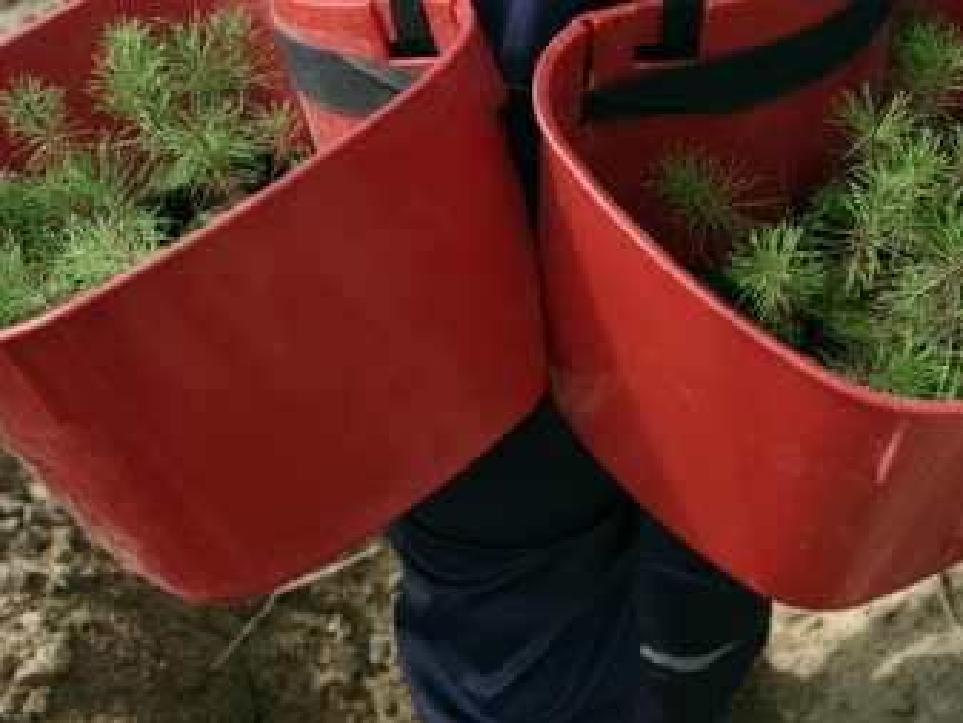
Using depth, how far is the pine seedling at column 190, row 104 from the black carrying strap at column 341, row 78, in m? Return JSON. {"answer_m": 0.183}
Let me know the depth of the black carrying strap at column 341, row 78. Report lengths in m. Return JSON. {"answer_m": 1.112}
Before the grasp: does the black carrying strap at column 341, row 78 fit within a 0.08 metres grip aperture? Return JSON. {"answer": true}
